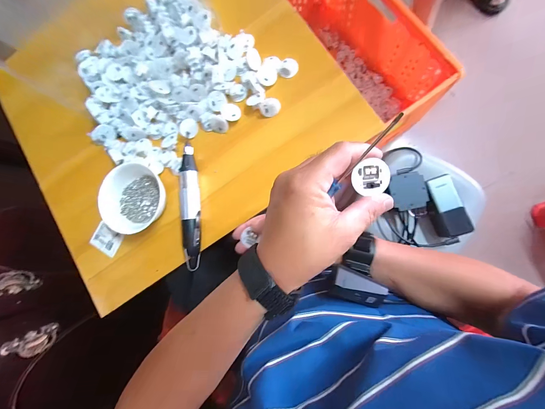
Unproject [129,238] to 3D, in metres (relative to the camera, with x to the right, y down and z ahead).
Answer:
(-0.259, 0.062, 0.444)

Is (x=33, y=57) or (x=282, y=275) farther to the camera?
(x=33, y=57)

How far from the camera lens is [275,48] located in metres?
0.436

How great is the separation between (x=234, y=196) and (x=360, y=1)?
732mm

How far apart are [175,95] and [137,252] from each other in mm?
289

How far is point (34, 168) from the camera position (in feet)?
1.614

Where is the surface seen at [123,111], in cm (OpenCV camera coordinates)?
(-27.8, -17.2, 45.7)

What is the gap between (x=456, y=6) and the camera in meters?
0.898

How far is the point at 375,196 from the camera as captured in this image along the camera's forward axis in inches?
8.31

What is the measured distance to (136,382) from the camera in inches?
9.23

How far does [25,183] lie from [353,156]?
0.749 meters

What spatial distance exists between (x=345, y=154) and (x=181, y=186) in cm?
30.2

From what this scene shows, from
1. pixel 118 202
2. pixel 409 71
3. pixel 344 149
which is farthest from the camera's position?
pixel 409 71

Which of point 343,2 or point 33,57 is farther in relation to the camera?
point 343,2

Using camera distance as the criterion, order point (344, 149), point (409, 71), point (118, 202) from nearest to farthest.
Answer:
point (344, 149), point (118, 202), point (409, 71)

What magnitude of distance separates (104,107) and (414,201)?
65.0cm

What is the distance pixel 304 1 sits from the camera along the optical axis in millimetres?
884

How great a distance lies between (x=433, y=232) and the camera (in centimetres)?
55.5

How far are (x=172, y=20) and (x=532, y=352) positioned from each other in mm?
613

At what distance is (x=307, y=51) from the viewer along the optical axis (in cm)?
43.0

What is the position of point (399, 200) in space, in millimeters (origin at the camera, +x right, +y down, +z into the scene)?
(272, -8, 527)

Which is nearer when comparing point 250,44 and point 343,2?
point 250,44

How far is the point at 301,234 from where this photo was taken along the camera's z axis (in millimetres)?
187
